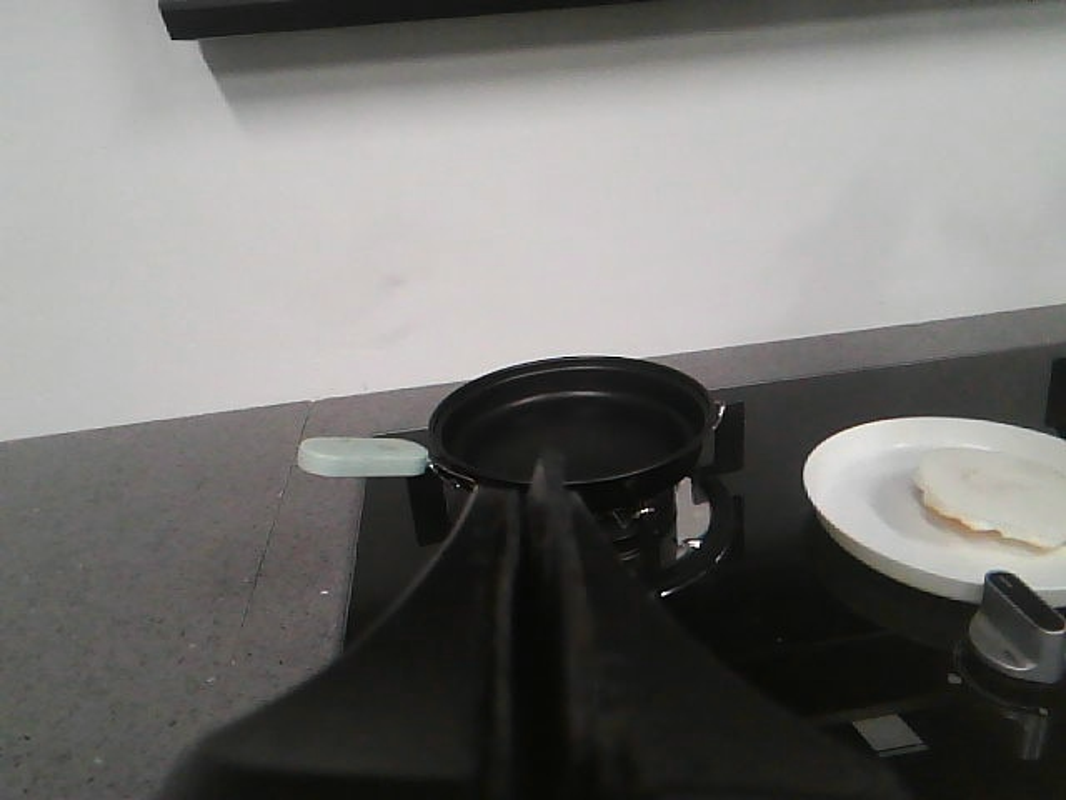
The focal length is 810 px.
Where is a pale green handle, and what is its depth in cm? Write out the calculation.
Pixel: (335, 457)
Edges: (298, 456), (427, 456)
Apparent size = 427 − 298 = 129 px
True size ≈ 6.2 cm
Distance = focal length × true size / apparent size = 810 × 6.2 / 129 = 38.9 cm
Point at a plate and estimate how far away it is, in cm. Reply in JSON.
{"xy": [860, 487], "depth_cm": 52.5}
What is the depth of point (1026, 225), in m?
0.786
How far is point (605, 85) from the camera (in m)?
0.682
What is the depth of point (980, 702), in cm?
36.9
